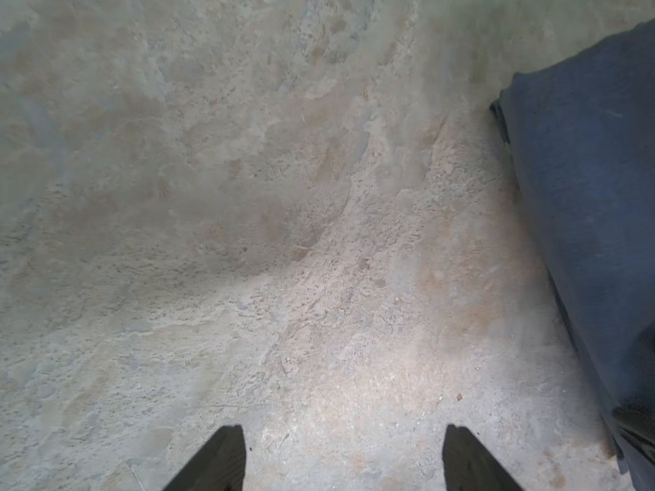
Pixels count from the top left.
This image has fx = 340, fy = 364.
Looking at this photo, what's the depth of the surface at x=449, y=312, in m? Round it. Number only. 0.18
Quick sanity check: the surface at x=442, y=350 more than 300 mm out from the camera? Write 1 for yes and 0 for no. 0
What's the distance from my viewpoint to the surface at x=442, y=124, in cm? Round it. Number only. 17
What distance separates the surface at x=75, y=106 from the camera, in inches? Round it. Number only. 6
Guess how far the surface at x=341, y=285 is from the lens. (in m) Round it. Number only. 0.17
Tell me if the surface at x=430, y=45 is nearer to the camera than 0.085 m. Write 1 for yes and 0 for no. 0
